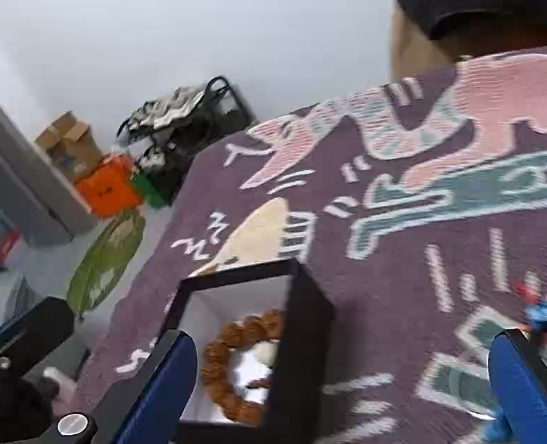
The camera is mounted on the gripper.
Question: depth from camera for the point at (5,243)
Measure in inches.
Answer: 124.0 inches

Question: depth from camera for the point at (81,47)
Measure in inches.
Answer: 78.0 inches

Question: depth from camera for the point at (266,331)
Measure in inches.
Answer: 12.1 inches

Question: depth from camera for the point at (286,246)
Measure in inches.
Answer: 15.1 inches

